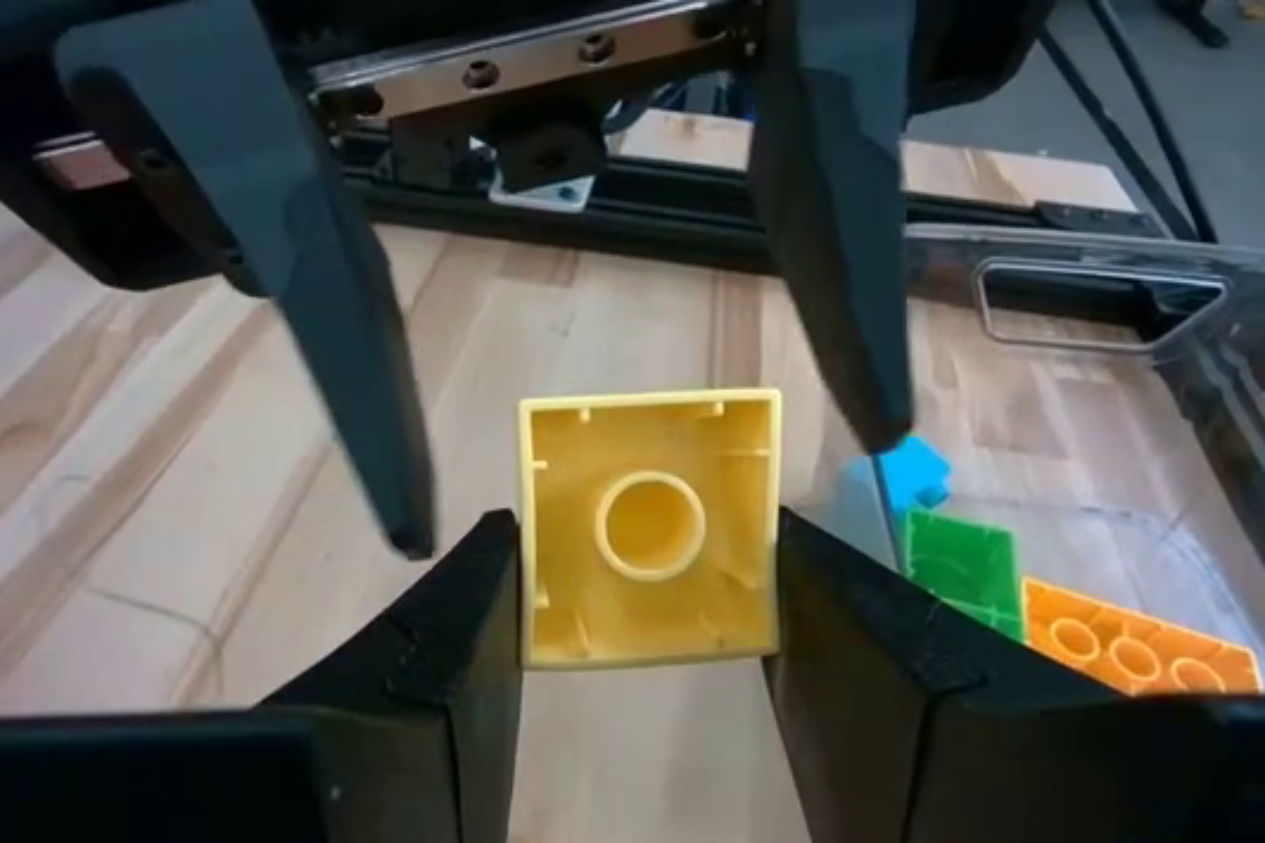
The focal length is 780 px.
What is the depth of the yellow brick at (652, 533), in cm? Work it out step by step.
Physical size ≈ 3.2 cm
Opposite edges: (650, 392), (654, 662)
Size in pixels = √((654 − 650)² + (662 − 392)²) = 270 px
Distance from the camera = focal length × physical size / size in pixels = 780 × 3.2 / 270 = 9.2 cm
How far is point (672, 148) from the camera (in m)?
0.48
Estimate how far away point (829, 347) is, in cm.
10.9
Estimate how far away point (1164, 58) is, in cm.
297.6
